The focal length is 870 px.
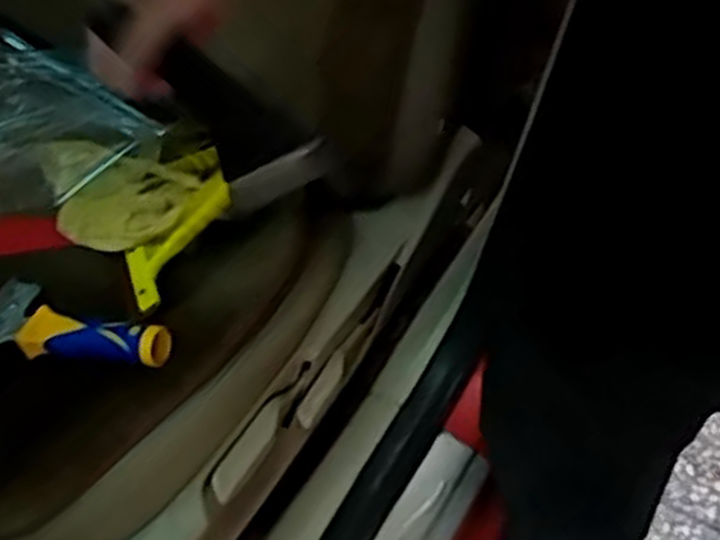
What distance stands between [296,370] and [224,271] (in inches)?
4.22

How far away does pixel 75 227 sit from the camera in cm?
74.1

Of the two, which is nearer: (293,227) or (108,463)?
(108,463)

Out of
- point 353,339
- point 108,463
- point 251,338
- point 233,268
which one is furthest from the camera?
point 353,339

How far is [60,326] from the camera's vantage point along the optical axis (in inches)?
25.16

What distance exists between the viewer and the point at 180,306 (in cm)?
71.4

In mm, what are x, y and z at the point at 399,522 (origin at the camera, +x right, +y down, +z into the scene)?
(37, 238, 822)

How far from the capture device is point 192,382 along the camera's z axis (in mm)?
631

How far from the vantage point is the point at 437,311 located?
0.891m

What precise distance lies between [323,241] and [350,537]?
276 millimetres

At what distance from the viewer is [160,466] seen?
25.56 inches

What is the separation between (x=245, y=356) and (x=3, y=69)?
336 mm

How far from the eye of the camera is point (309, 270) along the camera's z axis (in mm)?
755

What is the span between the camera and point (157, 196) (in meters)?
0.753

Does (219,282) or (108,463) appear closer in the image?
(108,463)

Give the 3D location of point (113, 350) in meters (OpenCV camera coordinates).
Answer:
(-0.178, 0.058, 0.624)

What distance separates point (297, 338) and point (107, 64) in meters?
0.342

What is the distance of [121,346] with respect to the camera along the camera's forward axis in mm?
623

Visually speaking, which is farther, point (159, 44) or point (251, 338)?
point (251, 338)

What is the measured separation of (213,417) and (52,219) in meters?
0.231

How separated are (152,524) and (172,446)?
0.061 m

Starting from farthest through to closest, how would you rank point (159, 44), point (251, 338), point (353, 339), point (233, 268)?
point (353, 339), point (233, 268), point (251, 338), point (159, 44)

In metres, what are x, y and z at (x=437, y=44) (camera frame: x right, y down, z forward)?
(0.058, -0.167, 0.640)
